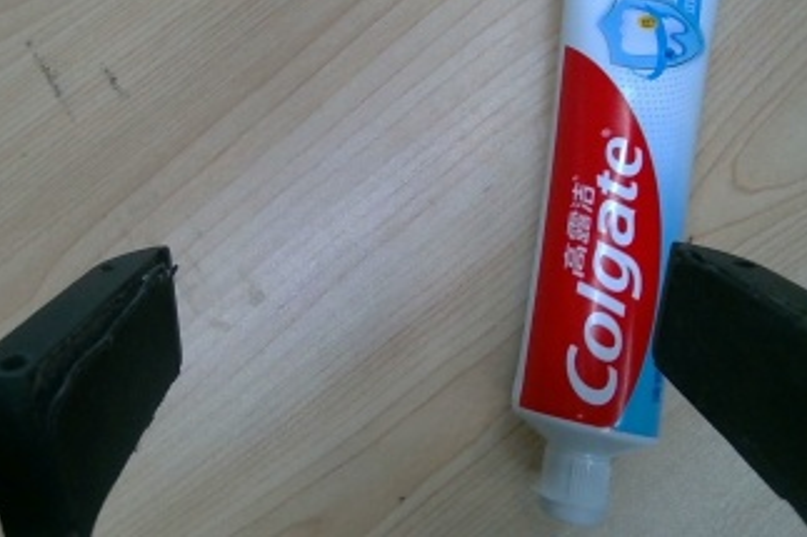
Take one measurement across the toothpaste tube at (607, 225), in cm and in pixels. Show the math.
True span: about 3.6 cm
Edge pixels: (544, 218), (681, 234)
Span in the image = sqrt((681 - 544)^2 + (234 - 218)^2) = 138 px
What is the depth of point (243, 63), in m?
0.202
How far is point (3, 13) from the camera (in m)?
0.221
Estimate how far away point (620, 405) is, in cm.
14.1
